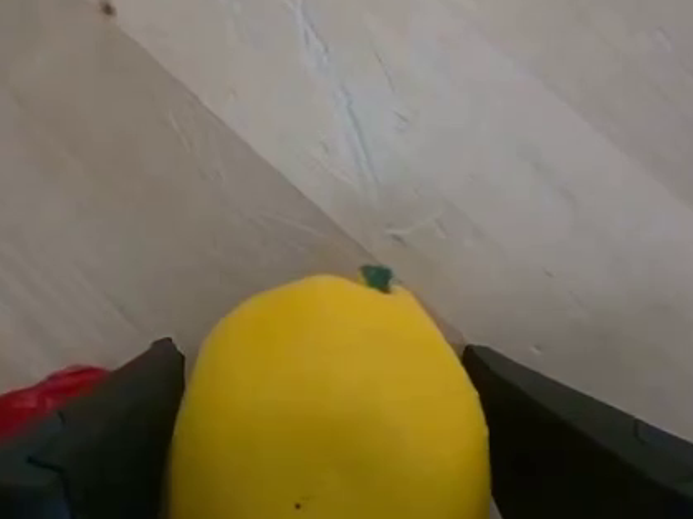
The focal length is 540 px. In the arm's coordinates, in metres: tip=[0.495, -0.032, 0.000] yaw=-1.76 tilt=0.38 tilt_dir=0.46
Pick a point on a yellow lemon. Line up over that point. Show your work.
Yellow lemon: at (324, 420)
Where the gripper would land: (333, 364)
Error right in the picture ~ 0.004 m
Error up in the picture ~ 0.000 m
Picture right, in the arm's axes = (cos(yaw), sin(yaw)) = (cos(-1.76), sin(-1.76)) = (-0.188, -0.982)
Picture up, in the arm's axes = (-sin(yaw), cos(yaw)) = (0.982, -0.188)
Move = error right * picture right + error up * picture up = 0.004 * (-0.188, -0.982) + 0.000 * (0.982, -0.188) = (-0.001, -0.004) m
Target = tip + move = (0.495, -0.032) + (-0.001, -0.004) = (0.494, -0.036) m
Distance to move = sqrt((-0.001)**2 + (-0.004)**2) = 0.004 m
Lined up before moving (within 0.02 m)? 0.004 < 0.02, so yes
